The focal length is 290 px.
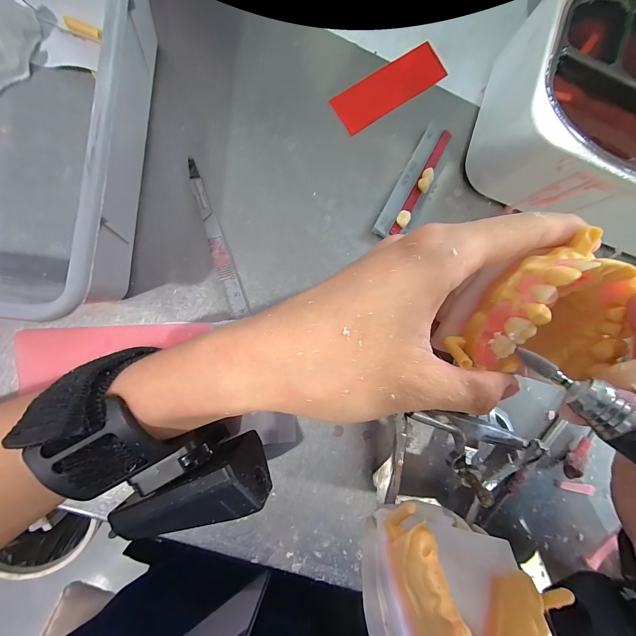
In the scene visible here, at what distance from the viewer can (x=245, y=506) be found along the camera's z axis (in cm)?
12.6

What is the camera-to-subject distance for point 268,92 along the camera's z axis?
0.584 feet

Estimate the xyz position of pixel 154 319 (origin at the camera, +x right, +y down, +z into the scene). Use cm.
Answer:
(-9.2, 0.1, 16.2)

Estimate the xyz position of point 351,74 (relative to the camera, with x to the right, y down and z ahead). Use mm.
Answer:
(22, -157, 185)

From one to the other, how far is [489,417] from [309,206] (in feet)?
0.53

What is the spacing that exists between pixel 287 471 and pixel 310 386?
10.4 centimetres

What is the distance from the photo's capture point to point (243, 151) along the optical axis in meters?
0.17

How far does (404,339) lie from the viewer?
0.10 m

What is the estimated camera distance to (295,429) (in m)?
0.17

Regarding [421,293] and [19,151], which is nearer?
[421,293]

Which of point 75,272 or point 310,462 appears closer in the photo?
point 75,272

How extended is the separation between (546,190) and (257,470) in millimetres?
221

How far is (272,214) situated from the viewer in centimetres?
17.5

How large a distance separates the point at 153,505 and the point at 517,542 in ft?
0.74

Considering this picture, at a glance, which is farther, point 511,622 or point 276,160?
point 276,160

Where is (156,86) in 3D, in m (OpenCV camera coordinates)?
(-0.094, -0.135, 0.167)

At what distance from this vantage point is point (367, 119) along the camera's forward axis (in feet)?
0.61

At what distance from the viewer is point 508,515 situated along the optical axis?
0.19 meters

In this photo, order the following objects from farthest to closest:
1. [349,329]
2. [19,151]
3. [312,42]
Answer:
[312,42] > [19,151] > [349,329]

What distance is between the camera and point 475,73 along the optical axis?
0.20m

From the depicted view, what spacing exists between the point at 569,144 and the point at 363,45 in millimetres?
140

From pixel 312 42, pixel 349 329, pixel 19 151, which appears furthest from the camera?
pixel 312 42

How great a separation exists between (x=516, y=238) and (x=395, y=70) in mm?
157
